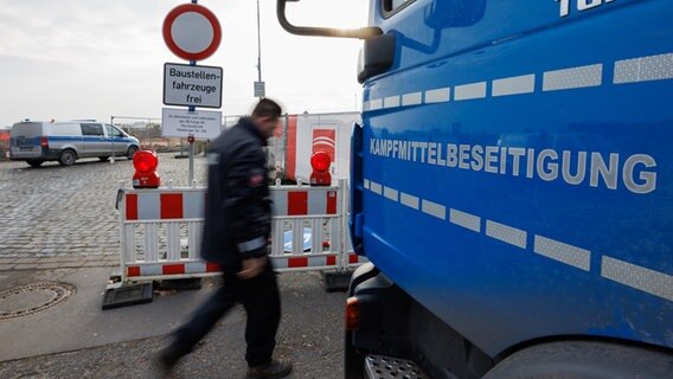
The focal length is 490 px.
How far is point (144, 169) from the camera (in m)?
4.727
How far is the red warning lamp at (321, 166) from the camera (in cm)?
516.0
